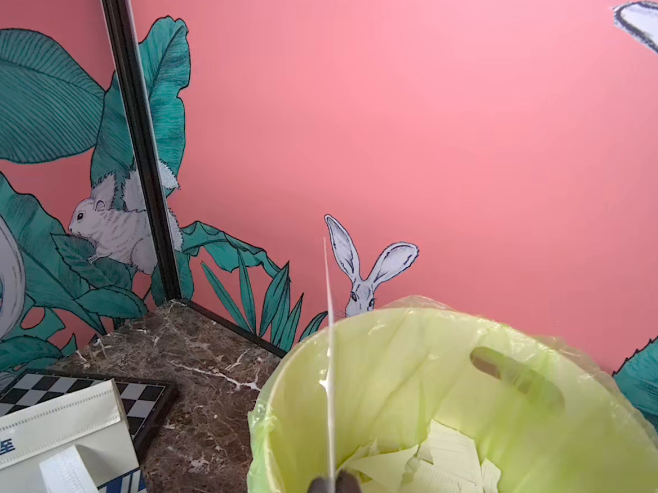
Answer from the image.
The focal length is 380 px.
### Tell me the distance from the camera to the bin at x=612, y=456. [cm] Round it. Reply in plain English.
26 cm, roughly.

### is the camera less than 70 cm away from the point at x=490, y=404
Yes

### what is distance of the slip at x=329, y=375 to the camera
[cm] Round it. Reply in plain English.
I'd estimate 34 cm.

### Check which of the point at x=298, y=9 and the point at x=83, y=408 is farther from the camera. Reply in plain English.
Farther: the point at x=298, y=9

